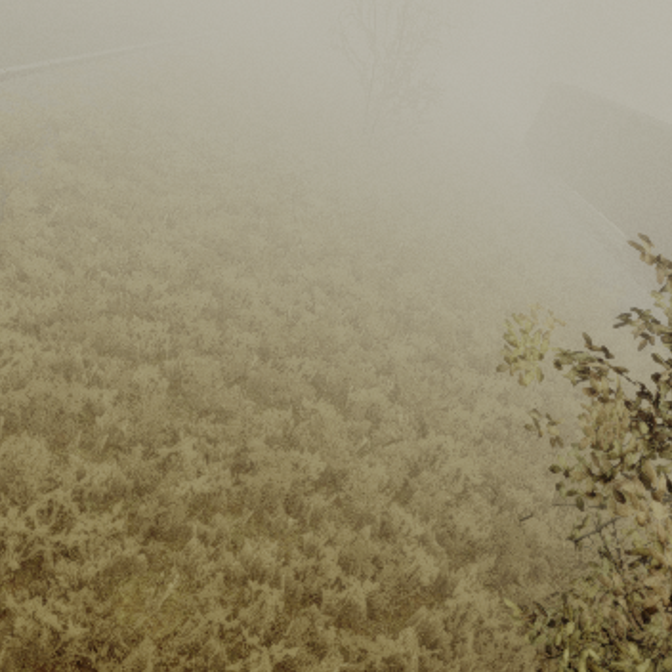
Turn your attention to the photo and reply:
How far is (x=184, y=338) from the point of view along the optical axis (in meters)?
8.85

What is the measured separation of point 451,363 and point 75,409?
270 inches

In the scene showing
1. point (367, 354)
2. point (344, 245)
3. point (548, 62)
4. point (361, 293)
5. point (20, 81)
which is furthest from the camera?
point (548, 62)

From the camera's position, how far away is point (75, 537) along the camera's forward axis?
5496mm

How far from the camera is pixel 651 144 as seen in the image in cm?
2105

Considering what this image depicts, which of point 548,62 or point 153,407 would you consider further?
point 548,62

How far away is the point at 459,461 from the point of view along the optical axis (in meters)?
8.22

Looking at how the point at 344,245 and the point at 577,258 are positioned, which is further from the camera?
the point at 577,258

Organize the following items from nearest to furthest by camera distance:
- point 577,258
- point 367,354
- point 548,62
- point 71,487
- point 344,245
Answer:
point 71,487
point 367,354
point 344,245
point 577,258
point 548,62

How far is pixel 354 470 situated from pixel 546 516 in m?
2.90

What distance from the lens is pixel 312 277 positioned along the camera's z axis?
12.0 m

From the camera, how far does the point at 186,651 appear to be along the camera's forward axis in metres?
5.61

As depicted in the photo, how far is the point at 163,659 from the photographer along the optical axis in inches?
196

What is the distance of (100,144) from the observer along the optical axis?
47.3 feet

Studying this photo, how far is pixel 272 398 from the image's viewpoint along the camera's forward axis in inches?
350

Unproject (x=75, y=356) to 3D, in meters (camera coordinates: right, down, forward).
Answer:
(-3.24, 0.24, 8.02)

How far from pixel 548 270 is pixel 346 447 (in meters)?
12.9

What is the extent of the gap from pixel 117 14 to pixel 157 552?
102 ft

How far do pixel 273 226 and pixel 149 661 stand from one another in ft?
34.4

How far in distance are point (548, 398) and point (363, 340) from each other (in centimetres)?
406

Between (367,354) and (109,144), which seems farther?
(109,144)

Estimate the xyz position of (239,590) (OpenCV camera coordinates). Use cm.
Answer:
(-94, 254, 627)
